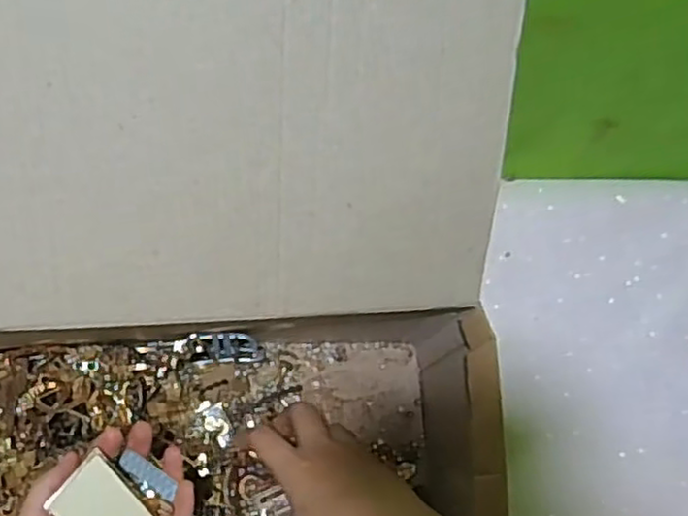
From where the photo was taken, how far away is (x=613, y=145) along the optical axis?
1.904ft

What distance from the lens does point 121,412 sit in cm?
44.5

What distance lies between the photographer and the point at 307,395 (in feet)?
1.660

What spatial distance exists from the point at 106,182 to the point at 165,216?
3.6 centimetres

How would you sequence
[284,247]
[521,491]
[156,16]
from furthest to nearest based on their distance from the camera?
[521,491] → [284,247] → [156,16]

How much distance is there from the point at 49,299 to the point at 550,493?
38.7 centimetres

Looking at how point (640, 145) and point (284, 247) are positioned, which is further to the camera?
point (640, 145)

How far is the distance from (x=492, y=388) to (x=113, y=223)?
0.235 m

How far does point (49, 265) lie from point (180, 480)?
0.459ft

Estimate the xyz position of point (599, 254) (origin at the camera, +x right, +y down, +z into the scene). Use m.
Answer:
(0.183, 0.003, 0.590)

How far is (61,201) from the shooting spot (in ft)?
1.222

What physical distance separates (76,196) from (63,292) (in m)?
0.054

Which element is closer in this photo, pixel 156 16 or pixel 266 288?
pixel 156 16

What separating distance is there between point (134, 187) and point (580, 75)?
289 millimetres

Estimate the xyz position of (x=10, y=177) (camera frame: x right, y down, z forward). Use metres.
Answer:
(-0.177, -0.042, 0.362)

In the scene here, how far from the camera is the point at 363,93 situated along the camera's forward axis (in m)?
0.392

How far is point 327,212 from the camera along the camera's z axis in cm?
40.5

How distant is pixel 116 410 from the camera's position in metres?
0.445

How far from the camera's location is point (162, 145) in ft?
1.236

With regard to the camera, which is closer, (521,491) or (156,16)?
(156,16)

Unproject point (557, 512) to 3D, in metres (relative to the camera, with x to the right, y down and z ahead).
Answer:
(0.152, 0.190, 0.540)

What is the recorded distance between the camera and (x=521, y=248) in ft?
1.907

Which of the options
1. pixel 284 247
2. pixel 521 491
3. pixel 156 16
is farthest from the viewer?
pixel 521 491
